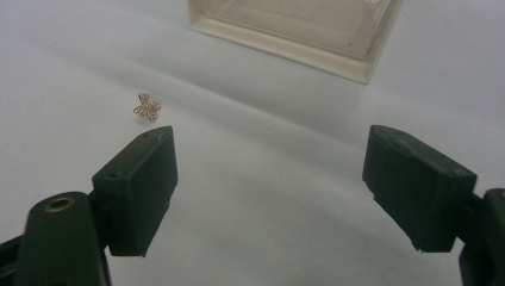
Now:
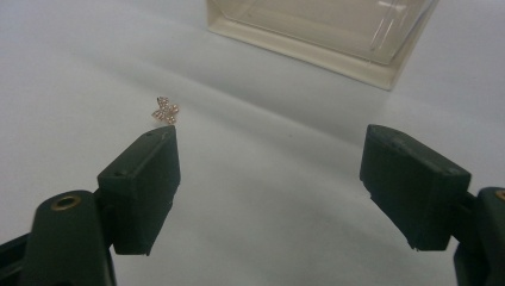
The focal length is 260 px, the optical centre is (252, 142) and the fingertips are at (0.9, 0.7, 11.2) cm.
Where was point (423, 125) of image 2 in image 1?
[398, 117]
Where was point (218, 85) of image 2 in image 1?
[200, 81]
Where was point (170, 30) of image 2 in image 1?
[154, 29]
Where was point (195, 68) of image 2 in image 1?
[178, 66]
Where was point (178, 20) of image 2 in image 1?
[161, 19]
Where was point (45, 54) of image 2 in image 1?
[30, 53]
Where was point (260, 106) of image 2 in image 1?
[242, 102]
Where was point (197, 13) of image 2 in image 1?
[179, 12]
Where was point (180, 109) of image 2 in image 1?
[162, 106]
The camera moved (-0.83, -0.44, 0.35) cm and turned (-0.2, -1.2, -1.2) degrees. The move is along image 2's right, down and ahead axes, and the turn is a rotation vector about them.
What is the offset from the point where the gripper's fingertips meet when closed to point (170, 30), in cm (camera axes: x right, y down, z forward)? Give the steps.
Match in image 1: (154, 29)
Lens distortion: small
Without the rotation = (154, 29) rotated by (0.2, 1.2, 1.2) degrees = (162, 27)
Shift in x = 162 - 170 = -8 px, too small to triangulate
Depth by eye: about 20.1 cm
Right of the camera = (x - centre x) * depth / focal length = (170 - 252) * 20.1 / 260 = -6.3 cm
Down from the camera = (y - centre y) * depth / focal length = (30 - 142) * 20.1 / 260 = -8.7 cm
Offset = (right, down, depth) - fingertips = (-6.3, -8.7, 20.1) - (0.9, 0.7, 11.2) = (-7.2, -9.4, 8.9) cm
Between the fingers? no
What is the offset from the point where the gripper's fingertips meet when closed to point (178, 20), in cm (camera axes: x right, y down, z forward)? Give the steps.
Match in image 1: (161, 19)
Lens distortion: small
Without the rotation = (161, 19) rotated by (0.2, 1.2, 1.2) degrees = (170, 17)
Shift in x = 170 - 178 = -8 px, too small to triangulate
Depth by eye: about 20.6 cm
Right of the camera = (x - centre x) * depth / focal length = (178 - 252) * 20.6 / 260 = -5.9 cm
Down from the camera = (y - centre y) * depth / focal length = (20 - 142) * 20.6 / 260 = -9.7 cm
Offset = (right, down, depth) - fingertips = (-5.9, -9.7, 20.6) - (0.9, 0.7, 11.2) = (-6.8, -10.4, 9.4) cm
Between the fingers? no
